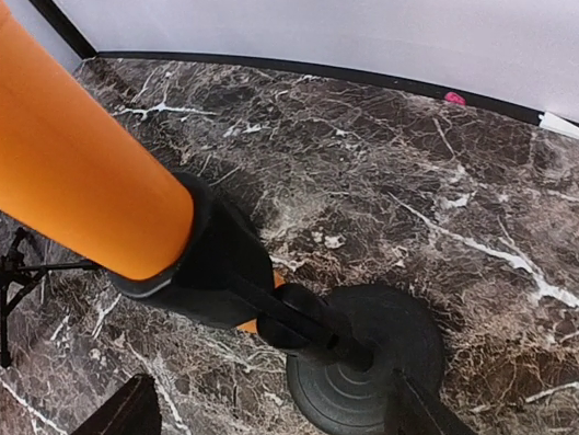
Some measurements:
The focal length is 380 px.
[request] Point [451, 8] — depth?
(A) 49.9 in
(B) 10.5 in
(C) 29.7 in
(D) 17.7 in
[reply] (B)
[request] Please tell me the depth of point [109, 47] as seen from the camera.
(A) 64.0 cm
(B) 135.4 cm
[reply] (A)
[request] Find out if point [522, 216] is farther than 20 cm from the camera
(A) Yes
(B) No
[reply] (A)
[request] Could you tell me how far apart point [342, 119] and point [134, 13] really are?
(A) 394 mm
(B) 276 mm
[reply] (A)
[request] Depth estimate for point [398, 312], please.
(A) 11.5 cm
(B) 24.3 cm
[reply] (B)
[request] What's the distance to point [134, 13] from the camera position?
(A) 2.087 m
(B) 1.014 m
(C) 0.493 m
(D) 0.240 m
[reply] (C)
